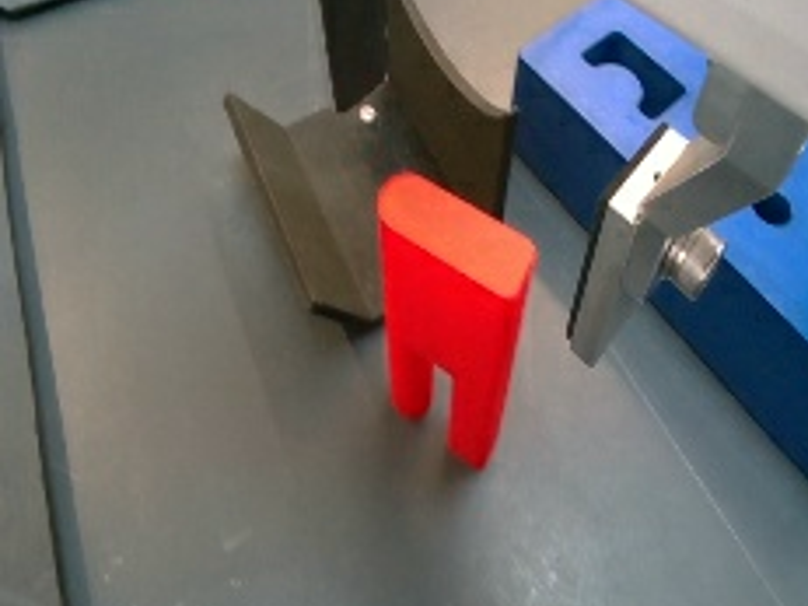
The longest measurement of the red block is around 100mm.
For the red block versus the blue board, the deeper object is the blue board.
